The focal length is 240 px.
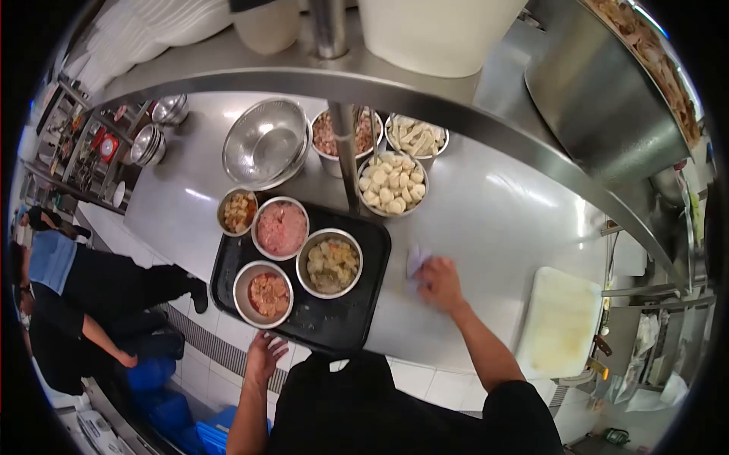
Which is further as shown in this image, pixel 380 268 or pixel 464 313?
pixel 380 268

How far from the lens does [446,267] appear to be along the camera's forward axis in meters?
0.506

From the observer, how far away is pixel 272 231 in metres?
0.503

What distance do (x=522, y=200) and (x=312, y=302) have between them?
25.58 inches

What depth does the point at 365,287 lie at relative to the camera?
1.817 ft

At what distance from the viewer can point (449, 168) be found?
640mm

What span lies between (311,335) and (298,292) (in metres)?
0.114

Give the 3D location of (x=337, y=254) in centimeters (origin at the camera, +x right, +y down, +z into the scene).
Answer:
(-6.4, 4.2, 51.8)

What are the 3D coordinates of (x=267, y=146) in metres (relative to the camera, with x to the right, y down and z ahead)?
(-0.264, -0.239, 0.558)

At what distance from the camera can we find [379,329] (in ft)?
1.942

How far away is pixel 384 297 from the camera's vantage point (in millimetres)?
559

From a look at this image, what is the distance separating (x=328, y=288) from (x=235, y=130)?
0.468 meters

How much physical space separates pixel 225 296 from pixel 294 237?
289mm

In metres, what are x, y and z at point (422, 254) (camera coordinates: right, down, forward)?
(0.134, 0.046, 0.551)

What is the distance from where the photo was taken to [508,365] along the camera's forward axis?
0.359 metres

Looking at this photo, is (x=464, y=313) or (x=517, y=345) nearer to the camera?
(x=464, y=313)

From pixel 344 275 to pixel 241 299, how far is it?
0.273 metres

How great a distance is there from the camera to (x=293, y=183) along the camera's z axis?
23.72 inches

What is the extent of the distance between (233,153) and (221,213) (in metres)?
0.159

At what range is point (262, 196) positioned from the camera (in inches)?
22.02
